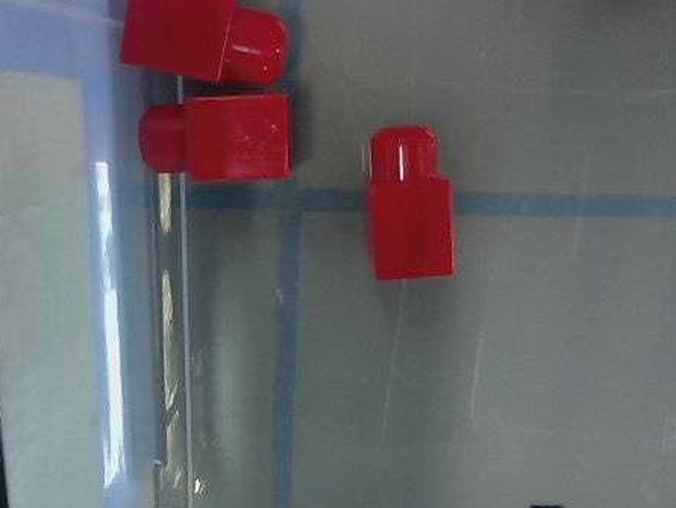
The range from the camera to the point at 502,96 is 29.8 cm.
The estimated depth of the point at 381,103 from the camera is 29.6 cm.
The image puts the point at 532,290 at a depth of 31.7 cm.
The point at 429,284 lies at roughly 31.3 cm from the camera.
